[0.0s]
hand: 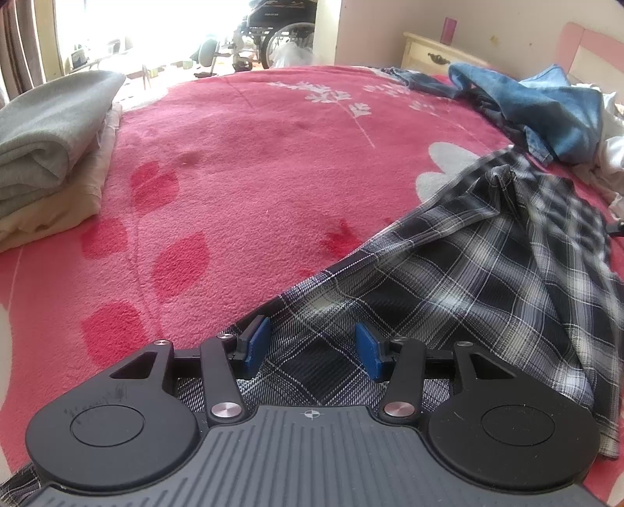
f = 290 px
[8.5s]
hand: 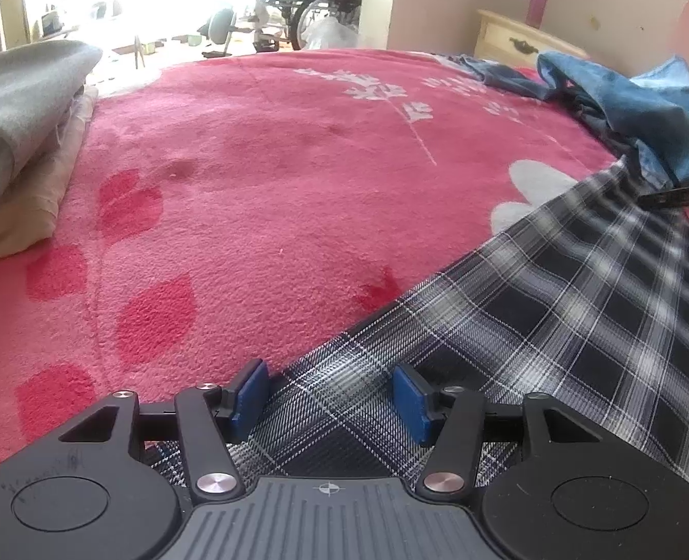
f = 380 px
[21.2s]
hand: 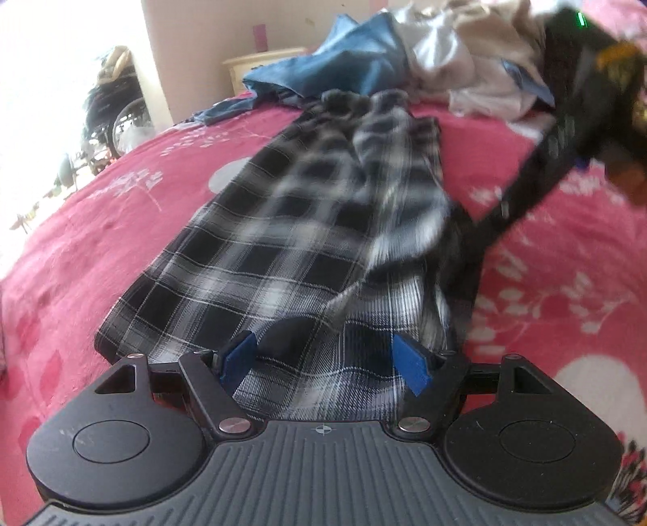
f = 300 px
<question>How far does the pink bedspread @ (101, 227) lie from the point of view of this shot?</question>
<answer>It's 0.315 m away.</answer>
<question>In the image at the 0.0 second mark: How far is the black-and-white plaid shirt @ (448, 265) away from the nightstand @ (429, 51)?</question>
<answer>My estimate is 1.323 m.</answer>
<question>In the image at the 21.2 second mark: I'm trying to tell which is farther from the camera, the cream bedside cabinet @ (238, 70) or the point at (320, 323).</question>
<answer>Probably the cream bedside cabinet @ (238, 70).</answer>
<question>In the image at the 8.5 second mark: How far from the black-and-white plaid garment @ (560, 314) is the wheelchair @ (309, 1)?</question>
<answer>About 1.695 m apart.</answer>
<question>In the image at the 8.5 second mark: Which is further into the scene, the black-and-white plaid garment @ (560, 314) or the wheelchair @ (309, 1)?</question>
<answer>The wheelchair is the farther one.</answer>
